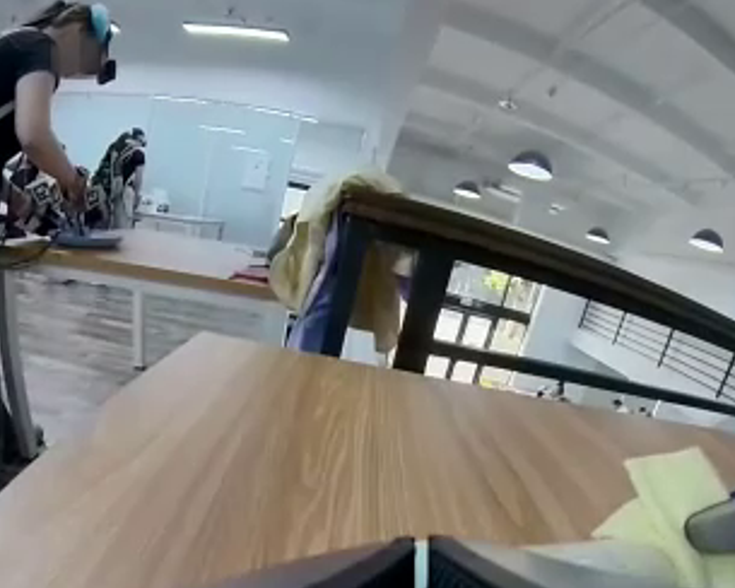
**Question:** Say whether the spot at x=275, y=59 sits closer to the lens than the spot at x=524, y=473 does. Write 1 for yes and 0 for no.
**Answer:** 0

**Question:** How far into the scene is the spot at x=261, y=196, counting from the camera?
**Answer:** 4.73m.

**Question:** Give me the range from the camera to the spot at x=492, y=167.
**Answer:** 6.02m.

